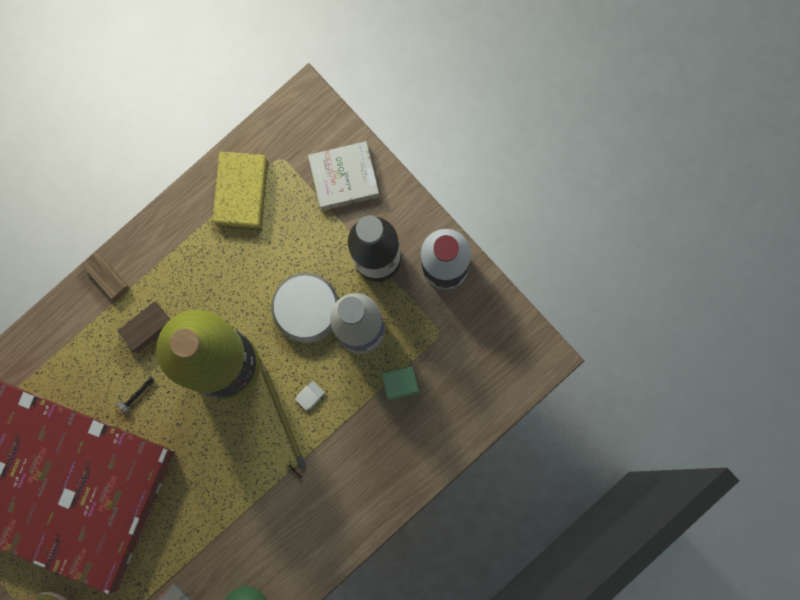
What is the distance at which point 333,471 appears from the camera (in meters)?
1.889

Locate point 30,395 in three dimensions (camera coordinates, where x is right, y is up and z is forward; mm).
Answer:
(-453, -117, 1854)

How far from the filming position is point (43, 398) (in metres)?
1.894

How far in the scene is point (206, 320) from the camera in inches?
65.31

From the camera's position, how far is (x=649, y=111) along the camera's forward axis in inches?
102.61

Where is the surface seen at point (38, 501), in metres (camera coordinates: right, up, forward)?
(-0.440, -0.245, 1.838)

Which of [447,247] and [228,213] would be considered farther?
[228,213]

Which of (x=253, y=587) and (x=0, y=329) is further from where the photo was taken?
(x=0, y=329)

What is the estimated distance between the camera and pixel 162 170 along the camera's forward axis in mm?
2615

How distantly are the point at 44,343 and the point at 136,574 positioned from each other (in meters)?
0.314

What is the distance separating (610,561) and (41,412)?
0.710 meters

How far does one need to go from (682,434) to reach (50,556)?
45.20 inches

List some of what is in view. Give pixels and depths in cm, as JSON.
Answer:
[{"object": "sponge", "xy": [240, 190], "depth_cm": 190.0}, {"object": "pencil", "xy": [282, 416], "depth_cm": 189.0}]

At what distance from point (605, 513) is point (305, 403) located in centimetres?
59.5

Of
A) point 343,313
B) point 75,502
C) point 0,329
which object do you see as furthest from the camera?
point 0,329

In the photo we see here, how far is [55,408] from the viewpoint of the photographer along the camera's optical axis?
1.851 m

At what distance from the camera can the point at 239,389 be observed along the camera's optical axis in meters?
1.838

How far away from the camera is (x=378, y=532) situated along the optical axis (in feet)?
6.164
